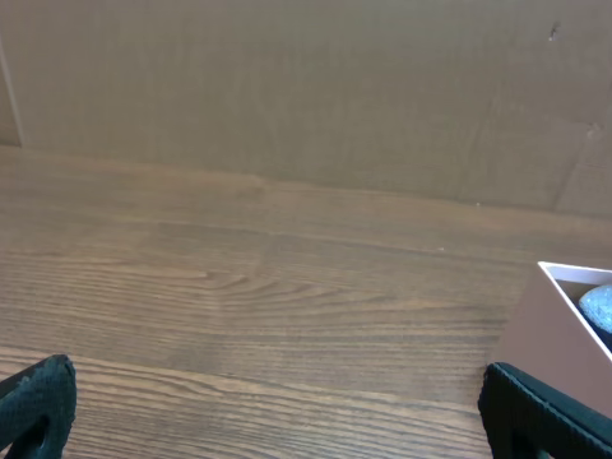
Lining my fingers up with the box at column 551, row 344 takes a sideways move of one hundred seventy-one millimetres right.
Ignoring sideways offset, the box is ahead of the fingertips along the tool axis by one hundred thirty-two millimetres.
